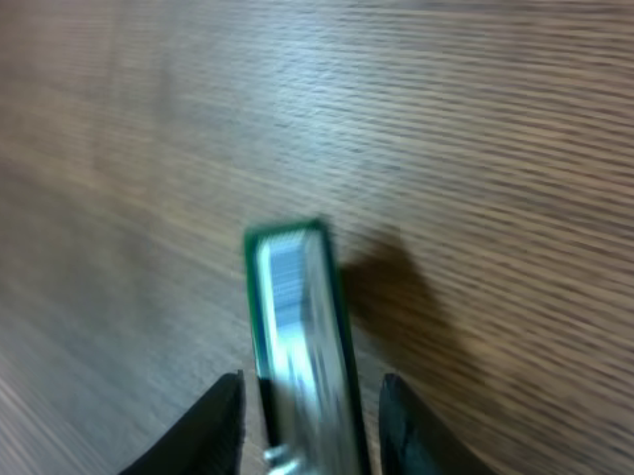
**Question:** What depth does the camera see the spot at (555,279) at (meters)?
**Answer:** I'd say 0.111m.

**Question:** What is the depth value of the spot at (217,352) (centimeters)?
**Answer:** The spot at (217,352) sits about 17.1cm away.

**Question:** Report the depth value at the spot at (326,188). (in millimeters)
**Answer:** Roughly 143mm.

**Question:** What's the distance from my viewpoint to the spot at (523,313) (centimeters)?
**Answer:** The spot at (523,313) sits about 11.5cm away.

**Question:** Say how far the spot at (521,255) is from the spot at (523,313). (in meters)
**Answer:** Close to 0.016m.

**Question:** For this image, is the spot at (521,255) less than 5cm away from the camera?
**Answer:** Nope

